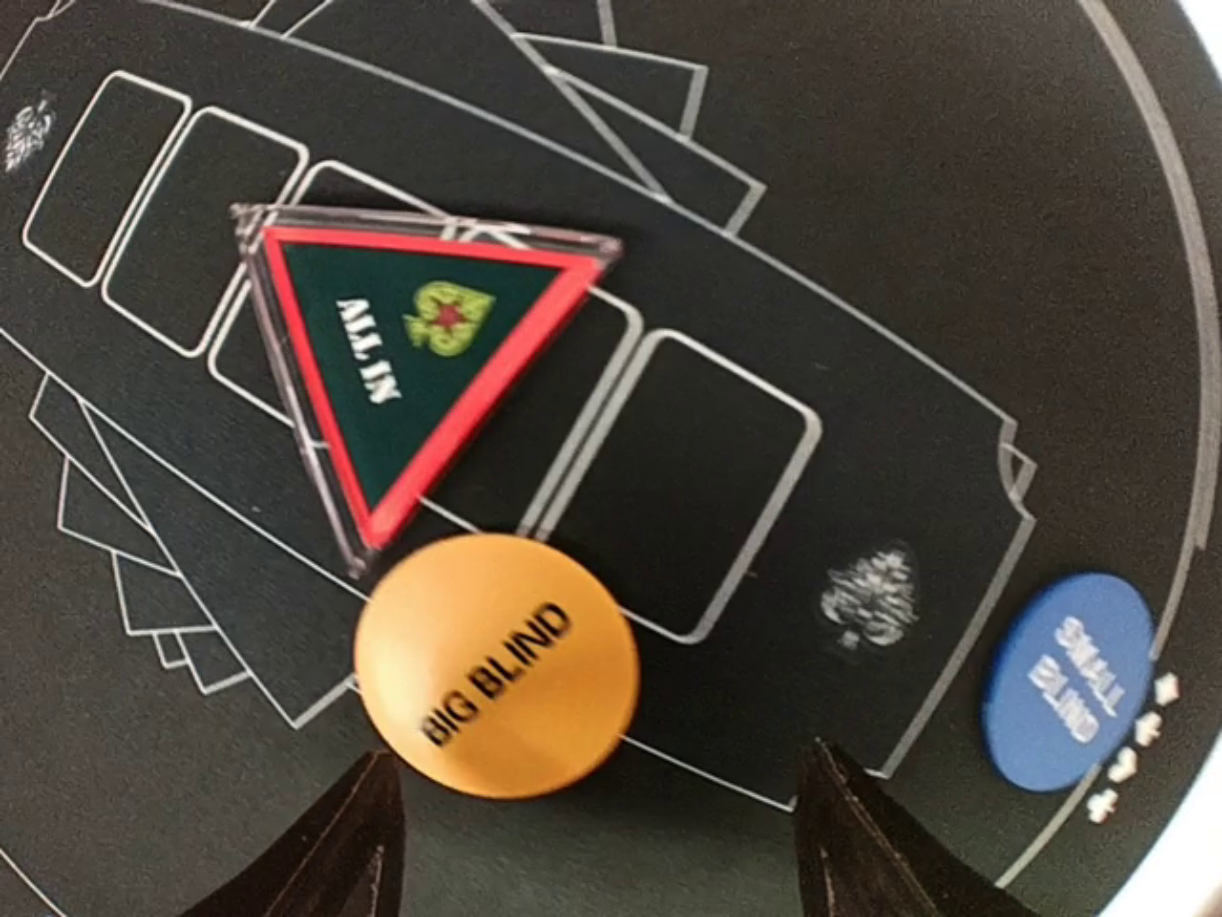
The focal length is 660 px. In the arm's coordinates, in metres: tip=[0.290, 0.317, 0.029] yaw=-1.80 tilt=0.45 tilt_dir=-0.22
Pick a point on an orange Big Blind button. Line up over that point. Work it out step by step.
Orange Big Blind button: at (499, 669)
Going straight down, the gripper lands at: (602, 751)
Error right in the picture ~ -0.018 m
Error up in the picture ~ 0.015 m
Picture right, in the arm's axes = (cos(yaw), sin(yaw)) = (cos(-1.80), sin(-1.80)) = (-0.227, -0.974)
Picture up, in the arm's axes = (-sin(yaw), cos(yaw)) = (0.974, -0.227)
Move = error right * picture right + error up * picture up = -0.018 * (-0.227, -0.974) + 0.015 * (0.974, -0.227) = (0.019, 0.014) m
New position = tip + move = (0.290, 0.317) + (0.019, 0.014) = (0.309, 0.331) m
Length of the move = sqrt(0.019**2 + 0.014**2) = 0.024 m
Lined up before the move (within 0.02 m)? 0.024 >= 0.02, so no
